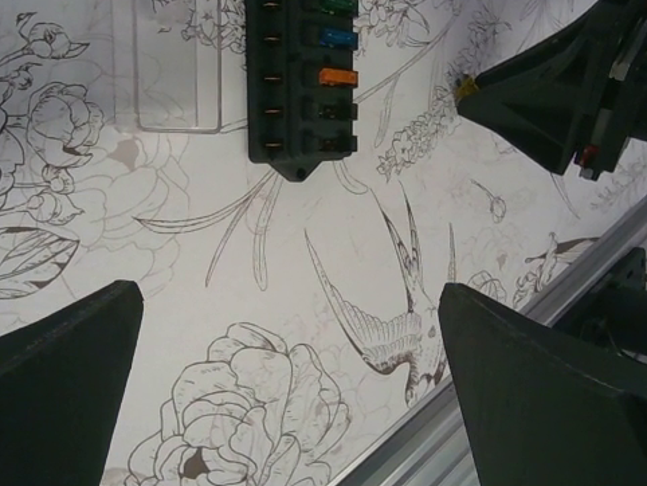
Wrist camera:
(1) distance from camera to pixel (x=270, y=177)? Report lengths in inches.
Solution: 10.3
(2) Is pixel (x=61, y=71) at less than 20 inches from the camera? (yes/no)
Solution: yes
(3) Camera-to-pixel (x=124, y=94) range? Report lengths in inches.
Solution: 8.2
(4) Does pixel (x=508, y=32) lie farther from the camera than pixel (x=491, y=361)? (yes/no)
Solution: yes
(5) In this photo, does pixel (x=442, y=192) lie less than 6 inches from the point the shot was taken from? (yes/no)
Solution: no
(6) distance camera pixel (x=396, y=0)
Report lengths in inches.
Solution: 11.9
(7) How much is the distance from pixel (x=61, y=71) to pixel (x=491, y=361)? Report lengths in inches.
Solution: 7.1
